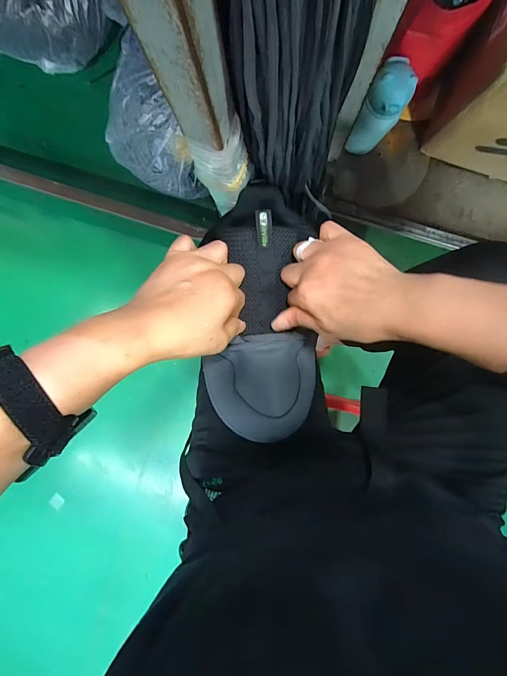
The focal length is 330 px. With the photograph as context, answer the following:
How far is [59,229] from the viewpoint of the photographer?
3.152ft

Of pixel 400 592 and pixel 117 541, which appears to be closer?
pixel 400 592

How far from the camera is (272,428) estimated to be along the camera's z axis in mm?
340

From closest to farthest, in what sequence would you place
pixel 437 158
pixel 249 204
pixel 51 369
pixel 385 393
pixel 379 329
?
pixel 51 369
pixel 379 329
pixel 249 204
pixel 385 393
pixel 437 158

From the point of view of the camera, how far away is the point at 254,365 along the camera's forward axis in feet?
1.11

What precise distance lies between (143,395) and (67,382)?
706mm

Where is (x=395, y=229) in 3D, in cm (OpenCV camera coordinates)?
(29.9, -22.7, 69.1)

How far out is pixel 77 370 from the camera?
0.670 feet

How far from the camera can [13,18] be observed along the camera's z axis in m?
0.67

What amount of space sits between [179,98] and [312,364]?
293 mm

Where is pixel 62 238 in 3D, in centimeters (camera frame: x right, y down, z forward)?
(-56.6, -29.4, 97.7)

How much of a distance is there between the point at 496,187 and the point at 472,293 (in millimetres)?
661

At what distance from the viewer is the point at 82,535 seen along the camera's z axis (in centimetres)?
88.8

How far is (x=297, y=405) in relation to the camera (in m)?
0.35

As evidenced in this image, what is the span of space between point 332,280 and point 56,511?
1004 mm

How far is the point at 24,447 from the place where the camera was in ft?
0.63

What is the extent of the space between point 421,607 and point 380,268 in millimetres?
212

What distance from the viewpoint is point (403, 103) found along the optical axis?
0.52 meters

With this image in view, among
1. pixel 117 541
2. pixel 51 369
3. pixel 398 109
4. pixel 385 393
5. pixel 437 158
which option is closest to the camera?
pixel 51 369

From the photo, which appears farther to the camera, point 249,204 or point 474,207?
point 474,207

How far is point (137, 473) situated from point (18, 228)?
75.4 centimetres

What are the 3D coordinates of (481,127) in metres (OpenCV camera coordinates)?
(0.362, -0.335, 0.523)

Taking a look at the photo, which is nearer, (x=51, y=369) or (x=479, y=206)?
(x=51, y=369)
